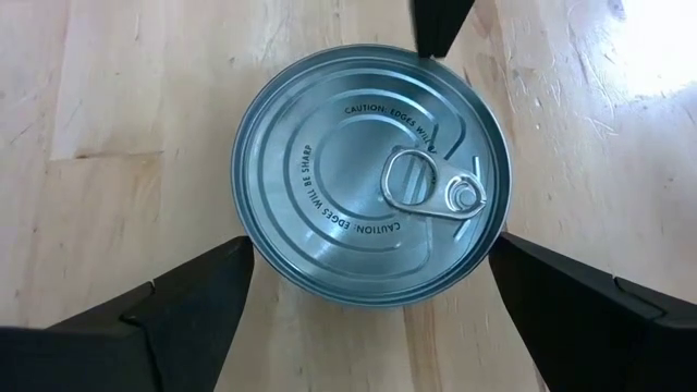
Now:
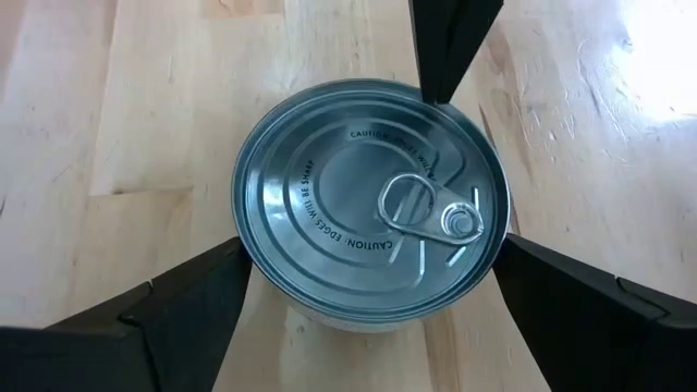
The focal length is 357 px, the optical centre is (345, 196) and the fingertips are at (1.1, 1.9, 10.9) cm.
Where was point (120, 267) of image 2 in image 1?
[85, 236]
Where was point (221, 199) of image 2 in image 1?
[196, 165]
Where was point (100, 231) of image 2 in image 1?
[63, 197]
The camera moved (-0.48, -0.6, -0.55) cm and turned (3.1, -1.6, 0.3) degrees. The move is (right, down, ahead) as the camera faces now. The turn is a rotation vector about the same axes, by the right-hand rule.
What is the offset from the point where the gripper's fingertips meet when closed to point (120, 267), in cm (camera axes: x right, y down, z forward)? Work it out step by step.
Match in image 1: (85, 236)
Lens distortion: small
Without the rotation = (85, 236) rotated by (-3.1, 1.6, -0.3) degrees = (98, 256)
Parallax in x = 98 - 120 = -22 px
Pixels from centre = 98 - 345 = -247 px
Depth = (focal length * move right - pixels from centre * move ahead) / parallax = (357 * (-0.48) - (-247) * (-0.55)) / (-22) = (-171.36 - 135.85) / (-22) = -307.21 / (-22) = 14.0 cm
Right of the camera = (x - centre x) * depth / focal length = (120 - 345) * 14.0 / 357 = -8.8 cm
Down from the camera = (y - centre y) * depth / focal length = (267 - 196) * 14.0 / 357 = 2.8 cm
Offset = (right, down, depth) - fingertips = (-8.8, 2.8, 14.0) - (1.1, 1.9, 10.9) = (-9.9, 0.9, 3.1) cm
Between the fingers? no
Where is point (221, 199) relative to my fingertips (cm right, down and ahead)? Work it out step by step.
Match in image 1: (196, 165)
Lens distortion: small
Without the rotation = (196, 165) rotated by (-3.1, 1.6, -0.3) degrees = (208, 185)
Parallax in y = 185 - 199 = -14 px
Pixels from centre = 185 - 196 = -11 px
Depth = (focal length * move down - pixels from centre * move ahead) / parallax = (357 * (-0.6) - (-11) * (-0.55)) / (-14) = (-214.2 - 6.05) / (-14) = -220.25 / (-14) = 15.7 cm
Right of the camera = (x - centre x) * depth / focal length = (221 - 345) * 15.7 / 357 = -5.5 cm
Down from the camera = (y - centre y) * depth / focal length = (199 - 196) * 15.7 / 357 = 0.1 cm
Offset = (right, down, depth) - fingertips = (-5.5, 0.1, 15.7) - (1.1, 1.9, 10.9) = (-6.6, -1.8, 4.8) cm
Between the fingers? no
